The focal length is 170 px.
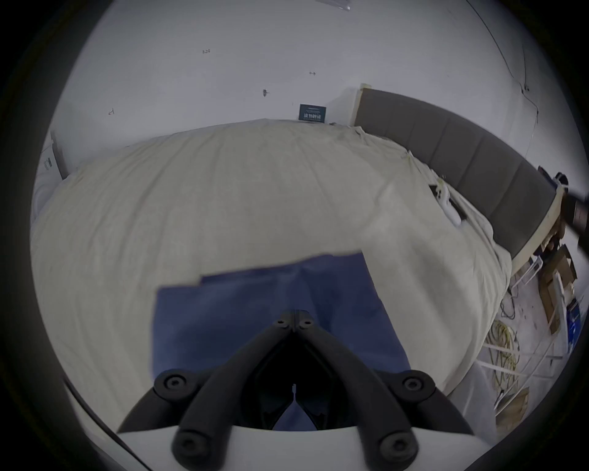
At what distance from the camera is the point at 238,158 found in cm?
40.7

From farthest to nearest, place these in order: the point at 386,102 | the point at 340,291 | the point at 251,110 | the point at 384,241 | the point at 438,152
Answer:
the point at 251,110 > the point at 386,102 > the point at 438,152 > the point at 384,241 > the point at 340,291

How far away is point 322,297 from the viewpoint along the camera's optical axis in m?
0.18

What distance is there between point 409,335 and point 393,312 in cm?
3.8

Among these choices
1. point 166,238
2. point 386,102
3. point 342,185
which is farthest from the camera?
point 386,102

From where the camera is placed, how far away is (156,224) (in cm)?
22.6

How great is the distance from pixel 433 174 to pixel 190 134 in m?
1.00

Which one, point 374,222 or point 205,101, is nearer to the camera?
point 374,222

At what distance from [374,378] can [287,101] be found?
1151 mm

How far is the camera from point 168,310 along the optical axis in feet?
0.48

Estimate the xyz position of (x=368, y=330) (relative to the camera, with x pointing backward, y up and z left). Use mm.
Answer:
(-160, -102, -79)

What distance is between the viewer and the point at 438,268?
23.7cm

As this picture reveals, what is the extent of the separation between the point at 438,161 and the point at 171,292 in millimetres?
833

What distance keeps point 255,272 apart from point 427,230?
34.8 cm

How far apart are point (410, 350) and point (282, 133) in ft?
2.43

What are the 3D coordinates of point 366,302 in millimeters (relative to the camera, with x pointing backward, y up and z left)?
(-185, -79, -84)

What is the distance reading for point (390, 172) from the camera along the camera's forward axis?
455mm

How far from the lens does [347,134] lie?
0.71 m

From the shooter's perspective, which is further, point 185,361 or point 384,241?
point 384,241

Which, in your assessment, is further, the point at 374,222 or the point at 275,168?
the point at 275,168

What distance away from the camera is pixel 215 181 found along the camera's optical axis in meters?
0.32

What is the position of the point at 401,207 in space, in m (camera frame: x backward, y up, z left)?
(-0.340, 0.065, -0.238)

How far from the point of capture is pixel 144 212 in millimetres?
241
